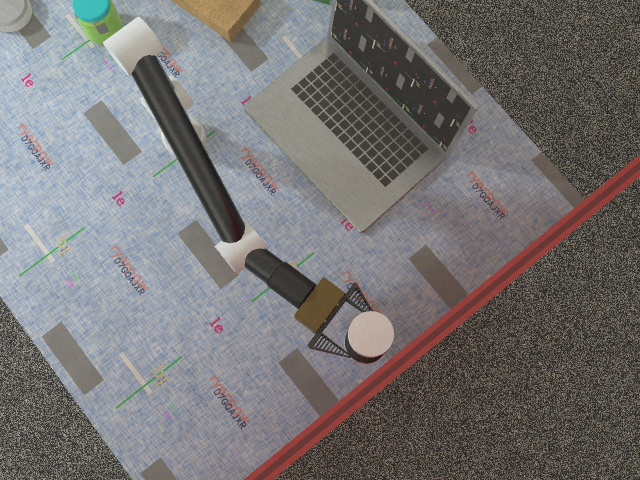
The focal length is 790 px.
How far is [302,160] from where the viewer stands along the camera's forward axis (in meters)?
1.485

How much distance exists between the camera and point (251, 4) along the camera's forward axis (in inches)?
59.89

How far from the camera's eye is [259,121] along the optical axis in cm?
150.2

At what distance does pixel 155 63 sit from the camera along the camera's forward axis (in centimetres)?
118.8

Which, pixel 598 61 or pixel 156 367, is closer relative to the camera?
pixel 156 367

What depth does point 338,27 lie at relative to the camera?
1.480 meters

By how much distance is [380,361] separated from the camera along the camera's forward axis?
1416 millimetres

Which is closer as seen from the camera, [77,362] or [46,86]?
[77,362]

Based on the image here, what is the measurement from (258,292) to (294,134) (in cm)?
30.6

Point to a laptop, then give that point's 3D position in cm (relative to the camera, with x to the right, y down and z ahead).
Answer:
(364,113), at (8.4, -24.0, 150.5)

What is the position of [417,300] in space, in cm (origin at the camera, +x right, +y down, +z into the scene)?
(17.7, 11.0, 144.0)

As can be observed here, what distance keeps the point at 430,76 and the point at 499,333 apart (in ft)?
3.625

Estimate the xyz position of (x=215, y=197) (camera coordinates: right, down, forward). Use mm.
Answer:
(-165, -67, 1252)

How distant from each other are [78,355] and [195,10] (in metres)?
0.682

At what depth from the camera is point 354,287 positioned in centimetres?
128.3

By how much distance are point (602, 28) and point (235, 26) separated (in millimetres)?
1409

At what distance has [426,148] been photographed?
1.489 metres
